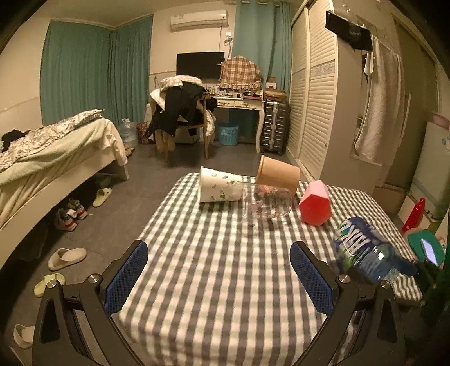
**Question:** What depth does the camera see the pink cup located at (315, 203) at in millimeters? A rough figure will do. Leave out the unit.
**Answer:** 274

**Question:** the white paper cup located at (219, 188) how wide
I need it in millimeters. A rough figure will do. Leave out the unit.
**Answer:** 57

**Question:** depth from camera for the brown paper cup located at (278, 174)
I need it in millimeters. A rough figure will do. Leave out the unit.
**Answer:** 325

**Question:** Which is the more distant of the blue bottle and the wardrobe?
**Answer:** wardrobe

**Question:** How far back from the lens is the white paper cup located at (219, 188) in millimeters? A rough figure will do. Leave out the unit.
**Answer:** 315

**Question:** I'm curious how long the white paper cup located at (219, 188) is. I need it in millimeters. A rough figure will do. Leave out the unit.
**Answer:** 85

